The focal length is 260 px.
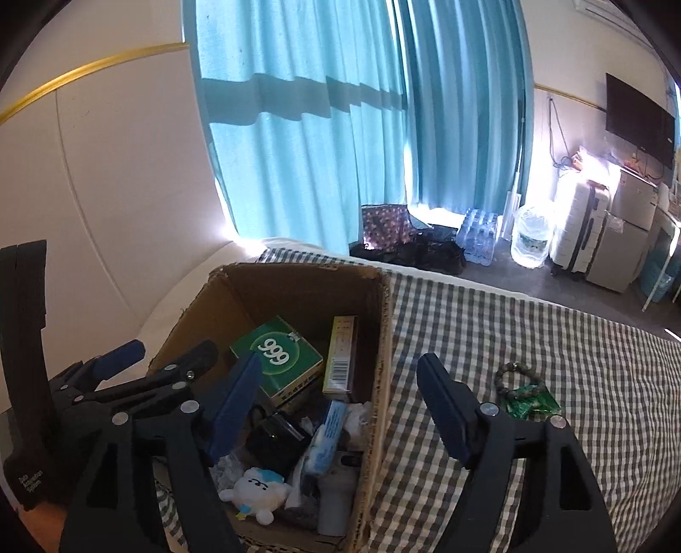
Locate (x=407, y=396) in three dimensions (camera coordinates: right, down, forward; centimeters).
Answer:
(8.5, 14.2, 30.7)

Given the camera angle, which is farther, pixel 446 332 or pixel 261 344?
pixel 446 332

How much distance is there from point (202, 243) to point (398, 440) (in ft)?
1.885

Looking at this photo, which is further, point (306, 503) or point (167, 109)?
point (167, 109)

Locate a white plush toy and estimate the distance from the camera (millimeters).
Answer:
(255, 493), 170 millimeters

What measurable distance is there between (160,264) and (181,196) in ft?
0.517

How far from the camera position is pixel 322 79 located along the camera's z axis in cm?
78.1

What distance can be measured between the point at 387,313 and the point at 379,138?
147.9 cm

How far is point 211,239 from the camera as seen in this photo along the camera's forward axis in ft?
1.923

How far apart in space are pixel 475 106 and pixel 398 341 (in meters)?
1.794

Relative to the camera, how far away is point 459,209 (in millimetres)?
1834

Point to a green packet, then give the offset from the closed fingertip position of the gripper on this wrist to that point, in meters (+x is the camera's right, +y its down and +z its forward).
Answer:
[531, 402], offset (0.235, 0.108, 0.107)

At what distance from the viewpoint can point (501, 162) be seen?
1.428 m

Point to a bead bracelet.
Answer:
[516,378]

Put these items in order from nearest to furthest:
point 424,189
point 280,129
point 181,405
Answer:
point 181,405, point 280,129, point 424,189

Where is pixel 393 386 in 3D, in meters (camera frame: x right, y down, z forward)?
(0.070, 0.132, 0.322)

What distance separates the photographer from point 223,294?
325mm

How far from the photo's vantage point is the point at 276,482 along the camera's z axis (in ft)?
0.627

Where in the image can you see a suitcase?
(579, 225)

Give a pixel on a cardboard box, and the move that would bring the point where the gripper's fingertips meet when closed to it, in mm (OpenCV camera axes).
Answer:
[297,289], offset (-52, -31, 182)

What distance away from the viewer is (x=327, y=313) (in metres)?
0.321

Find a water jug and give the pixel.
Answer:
(531, 242)

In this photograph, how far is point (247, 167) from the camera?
2.367 ft
